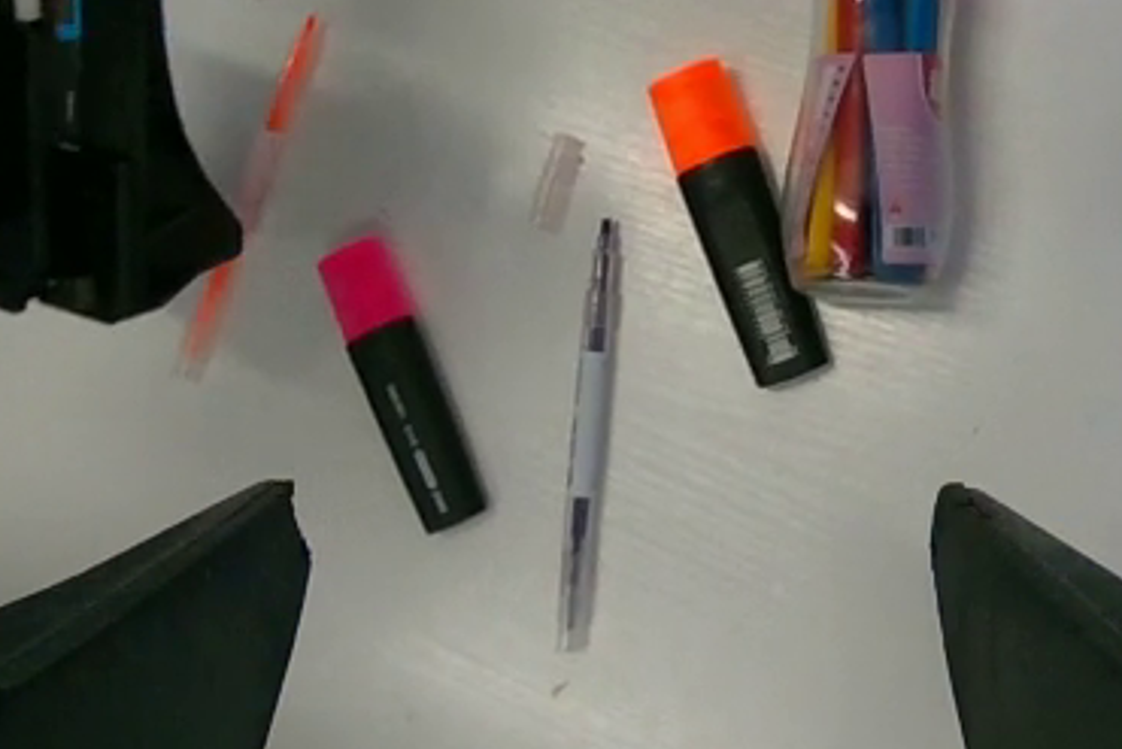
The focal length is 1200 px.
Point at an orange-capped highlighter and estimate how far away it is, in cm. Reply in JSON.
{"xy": [698, 98], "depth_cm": 37.8}
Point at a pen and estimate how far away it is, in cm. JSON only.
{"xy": [604, 286], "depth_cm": 39.8}
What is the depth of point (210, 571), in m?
0.119
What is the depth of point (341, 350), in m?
0.433
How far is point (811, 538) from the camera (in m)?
0.377
